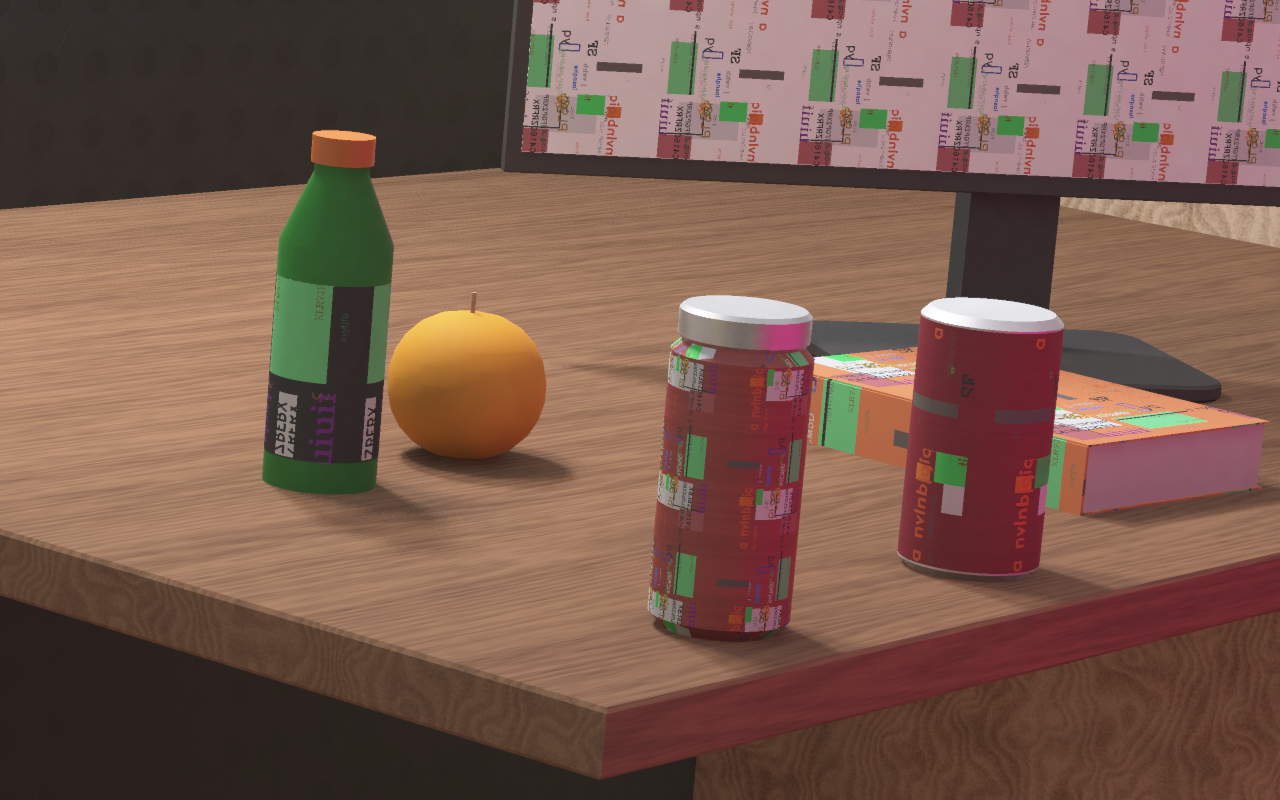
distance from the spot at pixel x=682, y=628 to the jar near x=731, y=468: 7 centimetres
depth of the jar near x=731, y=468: 191 centimetres
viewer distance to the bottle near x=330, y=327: 213 centimetres
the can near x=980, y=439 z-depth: 206 centimetres
